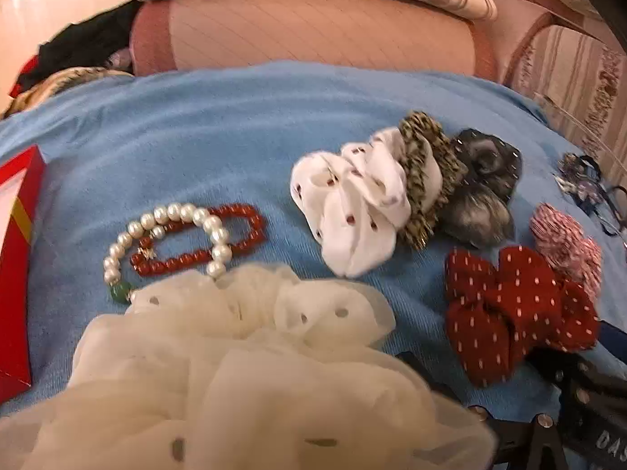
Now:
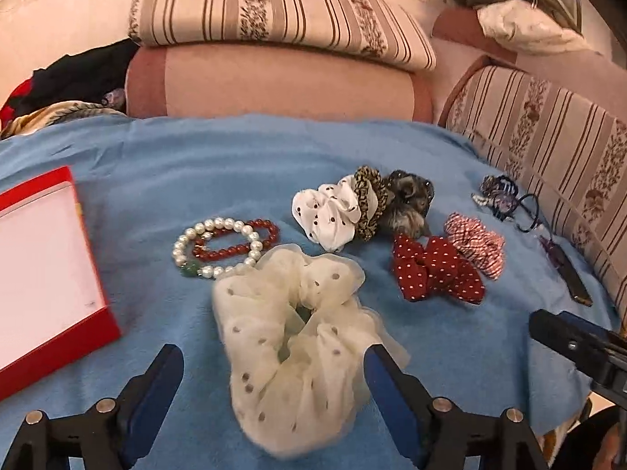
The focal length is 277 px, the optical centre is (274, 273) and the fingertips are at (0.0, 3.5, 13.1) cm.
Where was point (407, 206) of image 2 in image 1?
[485, 188]
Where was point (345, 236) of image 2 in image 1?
[375, 252]
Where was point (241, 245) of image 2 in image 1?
[201, 250]
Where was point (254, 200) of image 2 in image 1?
[238, 171]
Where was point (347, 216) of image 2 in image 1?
[381, 213]
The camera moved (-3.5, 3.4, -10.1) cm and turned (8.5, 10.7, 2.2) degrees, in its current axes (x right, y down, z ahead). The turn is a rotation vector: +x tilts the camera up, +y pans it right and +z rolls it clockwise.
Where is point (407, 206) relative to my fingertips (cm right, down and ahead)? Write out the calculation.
Match in image 1: (485, 188)
Lens distortion: too large to triangulate
Estimated depth ≈ 25.7 cm
Right of the camera ≈ 13.7 cm
Down from the camera ≈ -7.0 cm
Offset = (right, down, depth) - fingertips = (13.7, -7.0, 25.7) - (0.0, 3.5, 13.1) = (13.7, -10.5, 12.6) cm
Between the fingers? no
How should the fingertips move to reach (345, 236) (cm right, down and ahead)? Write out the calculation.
Match in image 1: (375, 252)
Lens distortion: small
Corrected for the turn = (375, 252) rotated by (-8.5, -10.7, -2.2) degrees = (319, 291)
Parallax in y = 291 - 236 = 55 px
Pixels from centre = 291 - 273 = 18 px
Depth = (focal length · move down - pixels from centre · move ahead) / parallax = (277 · 3.4 - 18 · (-10.1)) / 55 = (941.8 - (-181.8)) / 55 = 1123.6 / 55 = 20.4 cm
Right of the camera ≈ 5.4 cm
Down from the camera ≈ -2.8 cm
Offset = (right, down, depth) - fingertips = (5.4, -2.8, 20.4) - (0.0, 3.5, 13.1) = (5.4, -6.3, 7.3) cm
Between the fingers? no
